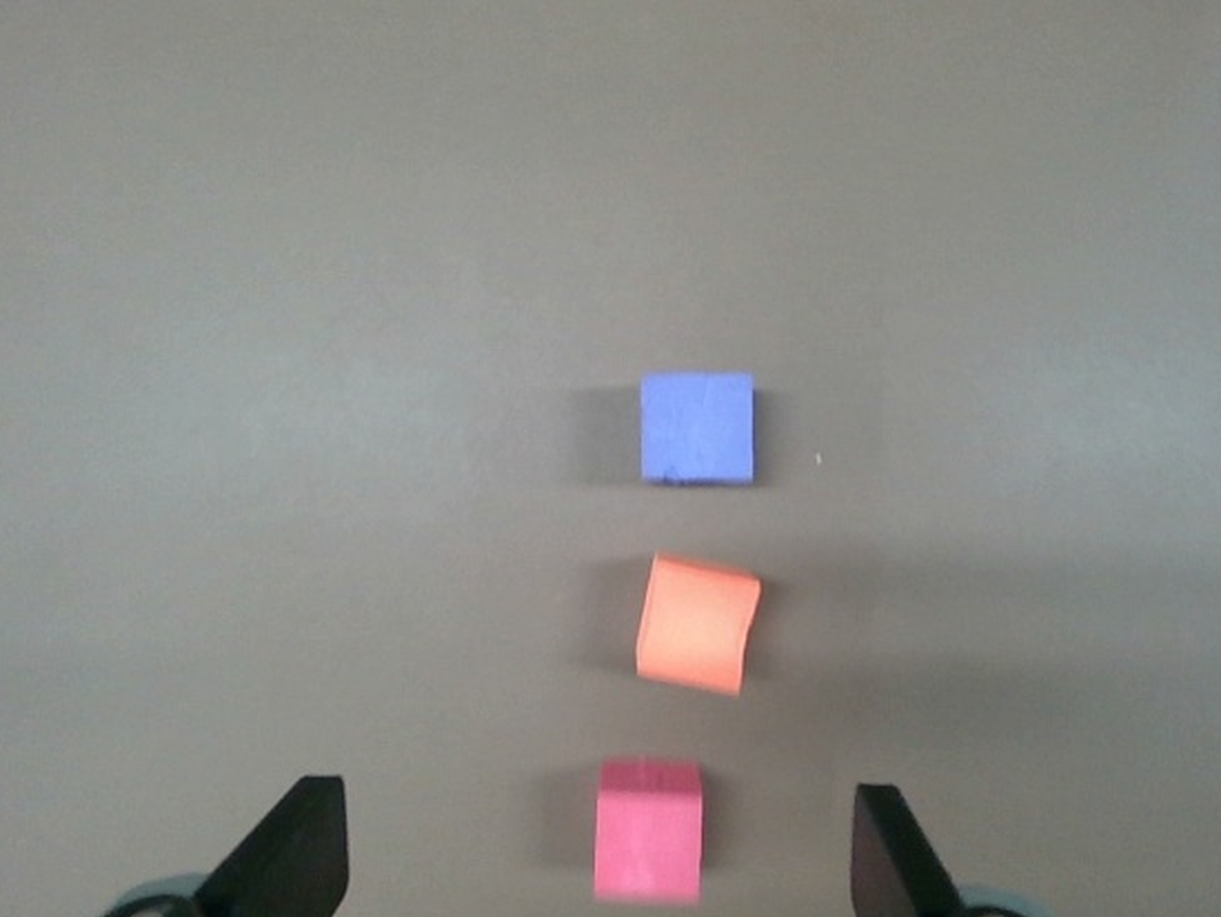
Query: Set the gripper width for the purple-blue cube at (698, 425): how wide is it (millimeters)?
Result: 63 millimeters.
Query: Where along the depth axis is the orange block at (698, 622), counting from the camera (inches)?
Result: 19.5 inches.
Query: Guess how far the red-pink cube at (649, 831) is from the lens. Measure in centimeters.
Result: 48.6 centimeters.
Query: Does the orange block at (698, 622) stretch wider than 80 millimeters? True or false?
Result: False.
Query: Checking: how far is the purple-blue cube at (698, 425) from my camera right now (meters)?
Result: 0.480 meters.
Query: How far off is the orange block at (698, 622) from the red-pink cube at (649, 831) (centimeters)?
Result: 12.1 centimeters.
